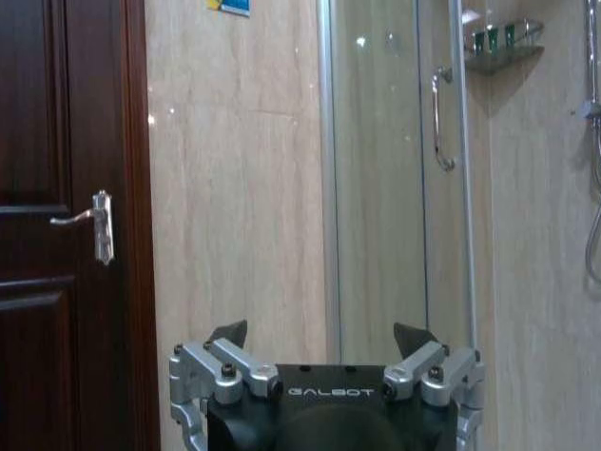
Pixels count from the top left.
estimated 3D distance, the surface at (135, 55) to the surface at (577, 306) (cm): 150
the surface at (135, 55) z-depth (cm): 77
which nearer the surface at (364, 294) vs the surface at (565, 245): surface at (364, 294)
